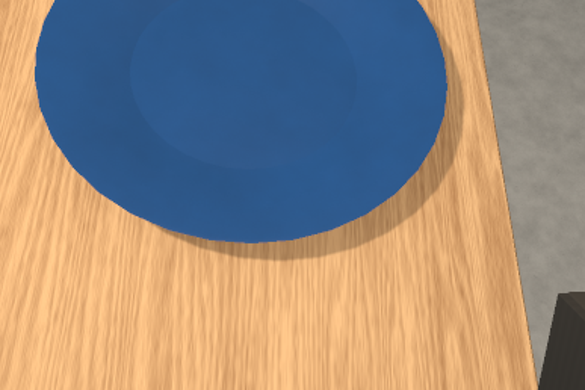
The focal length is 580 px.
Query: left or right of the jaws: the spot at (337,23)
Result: right
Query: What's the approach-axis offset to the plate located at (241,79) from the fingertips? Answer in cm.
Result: about 29 centimetres
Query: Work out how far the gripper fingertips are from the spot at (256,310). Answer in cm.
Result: about 21 centimetres
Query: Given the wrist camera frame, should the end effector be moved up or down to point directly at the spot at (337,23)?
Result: up
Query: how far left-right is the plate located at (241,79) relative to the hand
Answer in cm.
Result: 1 centimetre to the left
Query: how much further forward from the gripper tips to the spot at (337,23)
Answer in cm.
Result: about 32 centimetres
